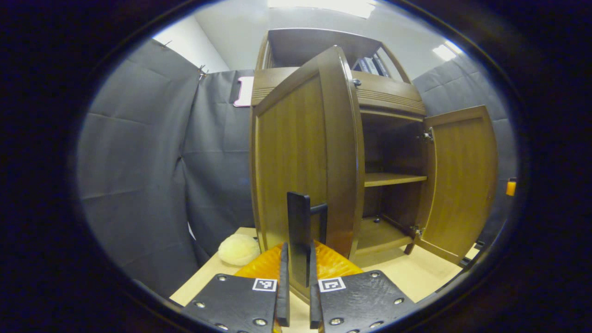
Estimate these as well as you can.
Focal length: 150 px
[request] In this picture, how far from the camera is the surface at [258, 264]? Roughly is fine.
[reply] 0.08 m
